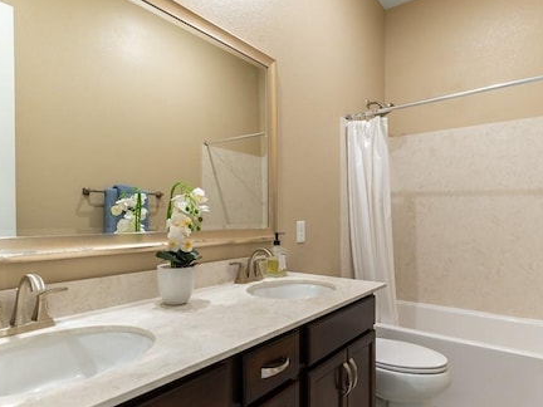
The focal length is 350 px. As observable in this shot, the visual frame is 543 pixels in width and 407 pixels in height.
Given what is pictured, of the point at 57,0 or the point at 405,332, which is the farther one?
the point at 405,332

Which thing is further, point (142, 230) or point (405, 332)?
point (405, 332)

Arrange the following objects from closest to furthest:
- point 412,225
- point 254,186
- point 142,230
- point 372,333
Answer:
point 142,230
point 372,333
point 254,186
point 412,225

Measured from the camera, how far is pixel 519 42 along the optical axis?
2499 mm

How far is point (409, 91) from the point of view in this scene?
2952 millimetres

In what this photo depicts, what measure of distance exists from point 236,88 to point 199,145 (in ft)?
1.22

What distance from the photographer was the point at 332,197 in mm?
2277

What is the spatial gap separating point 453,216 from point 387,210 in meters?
0.72

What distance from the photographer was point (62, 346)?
85 cm

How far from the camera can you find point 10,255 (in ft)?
2.85

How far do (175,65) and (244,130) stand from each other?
0.43 metres

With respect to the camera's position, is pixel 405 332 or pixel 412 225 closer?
pixel 405 332

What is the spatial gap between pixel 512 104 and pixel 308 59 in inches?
60.1

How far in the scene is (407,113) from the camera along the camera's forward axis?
292cm

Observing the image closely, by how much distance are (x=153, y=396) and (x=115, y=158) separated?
80cm

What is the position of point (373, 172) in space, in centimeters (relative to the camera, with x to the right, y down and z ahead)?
(67, -20, 233)

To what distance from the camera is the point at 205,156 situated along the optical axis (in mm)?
1490

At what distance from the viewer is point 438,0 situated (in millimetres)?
2815

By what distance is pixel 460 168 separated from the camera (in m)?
2.67

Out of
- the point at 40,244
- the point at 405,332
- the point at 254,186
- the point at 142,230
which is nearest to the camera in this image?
the point at 40,244

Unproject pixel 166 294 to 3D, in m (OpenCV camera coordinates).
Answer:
(-0.33, 0.29, 1.09)

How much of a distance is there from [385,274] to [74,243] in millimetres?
1853

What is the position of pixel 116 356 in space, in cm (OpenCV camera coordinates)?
(-40, 39, 88)
